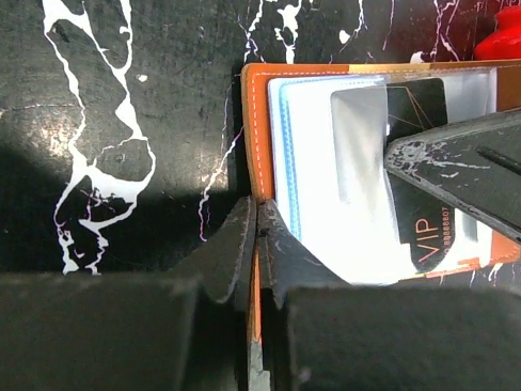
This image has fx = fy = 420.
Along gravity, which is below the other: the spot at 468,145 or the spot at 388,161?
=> spot at 388,161
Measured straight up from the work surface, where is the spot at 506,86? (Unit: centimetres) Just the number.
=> 3.9
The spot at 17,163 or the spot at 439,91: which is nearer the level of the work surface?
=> spot at 17,163
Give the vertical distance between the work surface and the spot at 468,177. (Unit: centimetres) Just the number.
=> 4.6
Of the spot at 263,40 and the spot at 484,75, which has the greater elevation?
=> spot at 484,75
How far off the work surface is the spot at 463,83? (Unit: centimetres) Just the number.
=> 3.0
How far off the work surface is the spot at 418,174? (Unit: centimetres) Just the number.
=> 2.9
